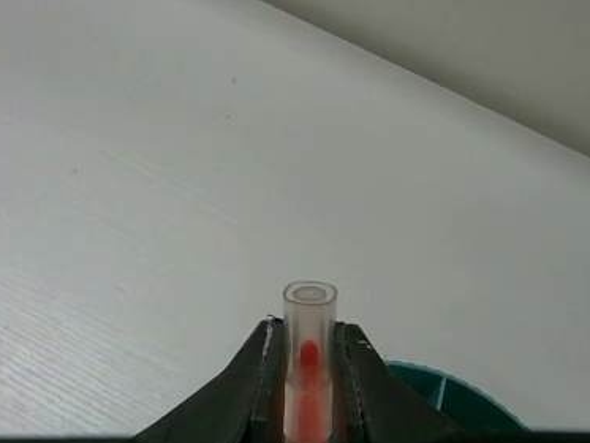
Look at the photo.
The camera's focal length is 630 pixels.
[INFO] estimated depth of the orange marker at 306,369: 149 mm
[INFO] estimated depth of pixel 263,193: 392 mm
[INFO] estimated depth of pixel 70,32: 438 mm
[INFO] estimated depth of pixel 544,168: 450 mm
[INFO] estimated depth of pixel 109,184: 375 mm
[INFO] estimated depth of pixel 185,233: 365 mm
